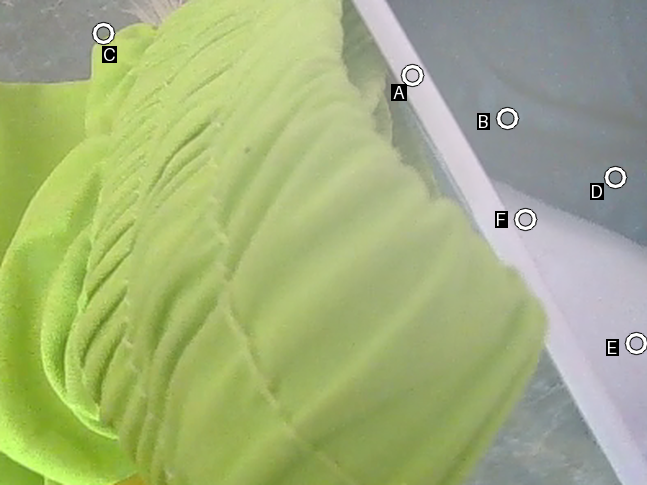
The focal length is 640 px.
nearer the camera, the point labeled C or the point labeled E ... The point labeled E
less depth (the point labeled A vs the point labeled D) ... The point labeled A
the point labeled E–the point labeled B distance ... 8 cm
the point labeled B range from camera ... 19 cm
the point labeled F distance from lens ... 21 cm
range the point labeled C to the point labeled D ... 19 cm
